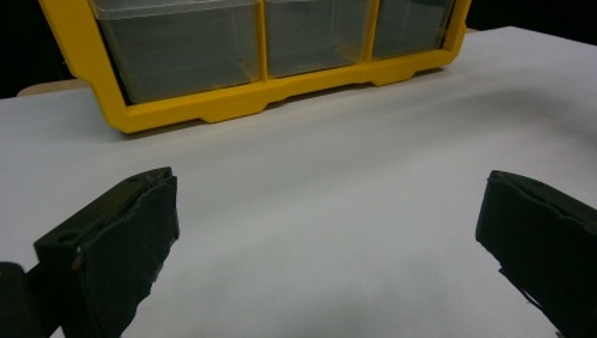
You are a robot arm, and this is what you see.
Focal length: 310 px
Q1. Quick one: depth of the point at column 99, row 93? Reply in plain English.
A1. The point at column 99, row 93 appears at a camera distance of 0.222 metres.

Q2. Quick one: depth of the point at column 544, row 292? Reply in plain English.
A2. The point at column 544, row 292 appears at a camera distance of 0.070 metres.

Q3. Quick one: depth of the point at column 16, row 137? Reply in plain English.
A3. The point at column 16, row 137 appears at a camera distance of 0.253 metres.

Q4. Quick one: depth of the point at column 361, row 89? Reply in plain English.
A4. The point at column 361, row 89 appears at a camera distance of 0.341 metres.

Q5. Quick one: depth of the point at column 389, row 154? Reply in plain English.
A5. The point at column 389, row 154 appears at a camera distance of 0.243 metres.

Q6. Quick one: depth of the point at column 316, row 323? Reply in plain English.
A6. The point at column 316, row 323 appears at a camera distance of 0.137 metres.

